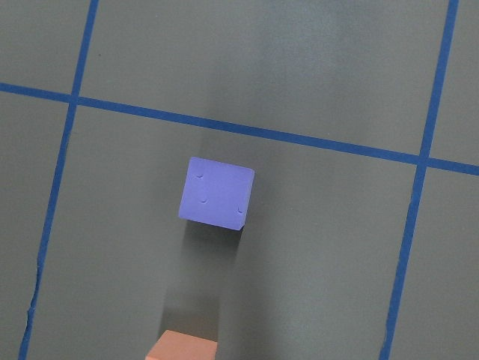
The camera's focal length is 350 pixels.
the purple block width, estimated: 62 mm
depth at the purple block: 321 mm
